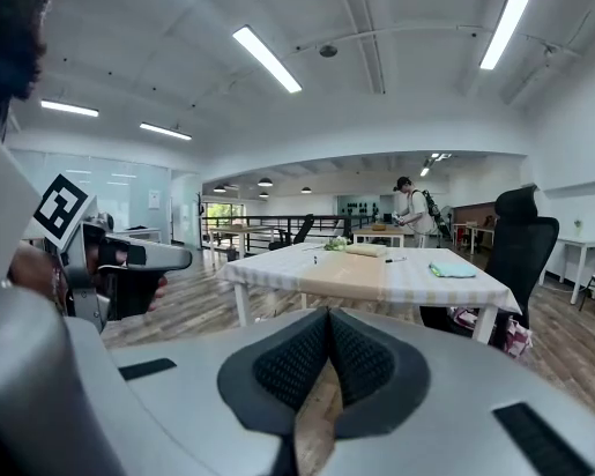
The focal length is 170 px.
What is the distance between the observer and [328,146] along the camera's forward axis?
332.1 cm

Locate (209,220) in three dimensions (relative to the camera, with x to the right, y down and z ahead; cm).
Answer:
(-284.9, -53.5, 547.2)

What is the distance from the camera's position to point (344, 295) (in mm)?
627

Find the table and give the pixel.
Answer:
(370, 276)

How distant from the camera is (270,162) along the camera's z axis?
410.6cm

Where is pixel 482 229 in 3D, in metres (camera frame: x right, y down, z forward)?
(4.473, -0.104, 2.828)

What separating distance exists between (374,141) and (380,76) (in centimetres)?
124.3

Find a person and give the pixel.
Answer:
(417, 210)

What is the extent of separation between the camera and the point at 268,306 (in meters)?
2.057

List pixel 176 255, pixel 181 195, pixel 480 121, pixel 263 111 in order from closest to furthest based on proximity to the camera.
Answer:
pixel 176 255 < pixel 480 121 < pixel 263 111 < pixel 181 195

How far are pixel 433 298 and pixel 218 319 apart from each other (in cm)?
199.3

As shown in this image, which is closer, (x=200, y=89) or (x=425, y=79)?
(x=425, y=79)

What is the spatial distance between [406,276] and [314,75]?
3.810m

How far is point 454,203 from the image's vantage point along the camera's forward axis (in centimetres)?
434.0

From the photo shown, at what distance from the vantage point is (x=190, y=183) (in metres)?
5.515

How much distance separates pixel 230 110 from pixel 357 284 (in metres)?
5.050

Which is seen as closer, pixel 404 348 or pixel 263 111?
pixel 404 348

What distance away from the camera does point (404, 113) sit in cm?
244.3

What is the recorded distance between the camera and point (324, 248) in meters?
1.313
